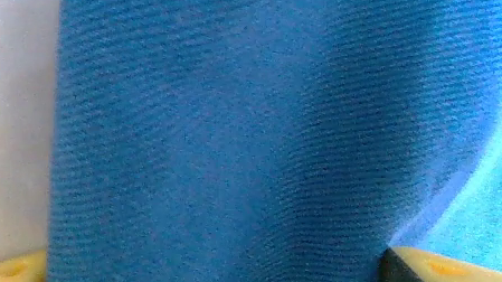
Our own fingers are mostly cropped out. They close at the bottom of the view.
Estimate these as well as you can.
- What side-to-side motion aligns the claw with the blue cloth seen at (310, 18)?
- 0.014 m to the right.
